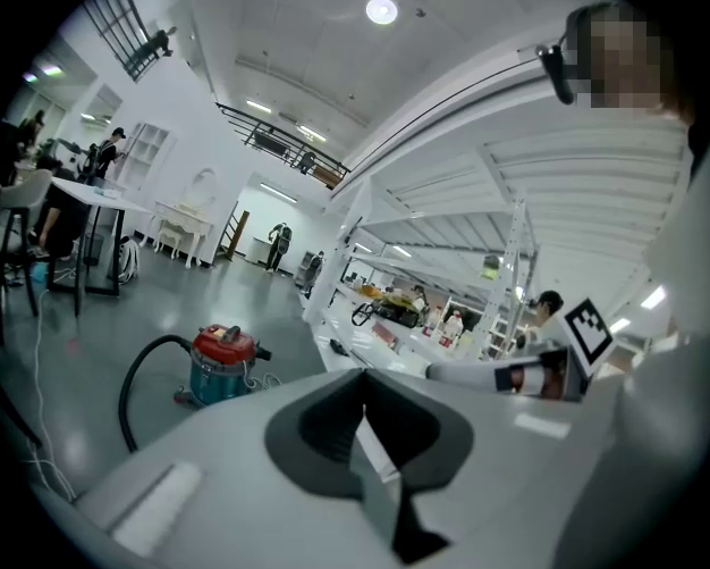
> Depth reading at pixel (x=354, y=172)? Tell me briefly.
That's 2.96 m.
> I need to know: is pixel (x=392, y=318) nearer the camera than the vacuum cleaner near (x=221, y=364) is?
No
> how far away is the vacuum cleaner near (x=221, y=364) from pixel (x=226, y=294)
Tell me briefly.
I get 1.86 m.
